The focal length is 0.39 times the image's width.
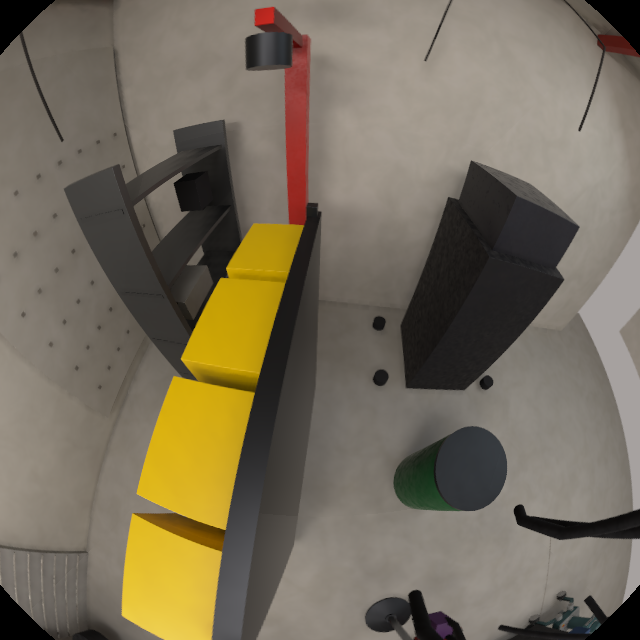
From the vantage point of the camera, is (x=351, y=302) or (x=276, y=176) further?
(x=351, y=302)

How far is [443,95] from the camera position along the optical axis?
1.298 meters

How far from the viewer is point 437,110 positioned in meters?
1.422

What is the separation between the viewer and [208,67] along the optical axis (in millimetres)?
1225

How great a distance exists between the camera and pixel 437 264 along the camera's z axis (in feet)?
6.734

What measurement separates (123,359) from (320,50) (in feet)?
12.010

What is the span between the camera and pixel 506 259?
1227 mm

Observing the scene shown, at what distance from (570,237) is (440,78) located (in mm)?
1590

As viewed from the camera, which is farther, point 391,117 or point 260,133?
point 260,133

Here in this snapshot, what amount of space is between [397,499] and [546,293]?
218.0 cm

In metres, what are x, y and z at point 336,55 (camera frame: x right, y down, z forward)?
(0.131, -2.094, 1.179)

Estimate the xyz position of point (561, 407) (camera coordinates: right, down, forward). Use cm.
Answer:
(354.3, 128.4, 228.3)

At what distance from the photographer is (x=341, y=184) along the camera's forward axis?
7.032ft

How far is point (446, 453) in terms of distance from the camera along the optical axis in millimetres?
1298

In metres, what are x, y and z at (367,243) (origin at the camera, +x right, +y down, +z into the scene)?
(0.523, -0.842, 2.637)

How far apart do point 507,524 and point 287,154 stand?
403.4 centimetres

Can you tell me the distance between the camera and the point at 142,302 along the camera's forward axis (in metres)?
1.403

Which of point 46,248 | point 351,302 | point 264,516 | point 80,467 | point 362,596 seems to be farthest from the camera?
point 351,302

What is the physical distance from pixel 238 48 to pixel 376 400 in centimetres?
366.1

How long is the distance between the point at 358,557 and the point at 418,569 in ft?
2.029

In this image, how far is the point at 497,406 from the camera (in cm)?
241.3

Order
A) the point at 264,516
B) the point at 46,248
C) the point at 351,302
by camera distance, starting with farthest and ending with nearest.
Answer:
the point at 351,302
the point at 46,248
the point at 264,516
